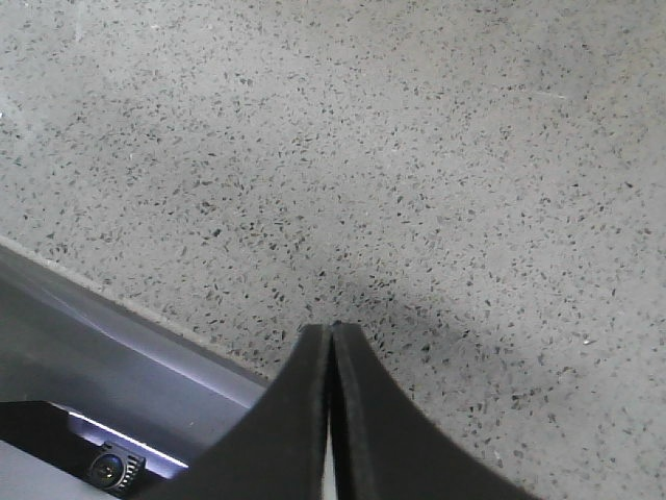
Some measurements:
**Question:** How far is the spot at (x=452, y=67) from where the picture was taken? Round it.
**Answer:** 26 centimetres

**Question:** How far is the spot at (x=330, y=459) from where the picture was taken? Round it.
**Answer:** 10 centimetres

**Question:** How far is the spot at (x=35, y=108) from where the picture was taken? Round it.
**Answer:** 23 centimetres

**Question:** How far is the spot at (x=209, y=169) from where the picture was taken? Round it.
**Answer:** 23 centimetres

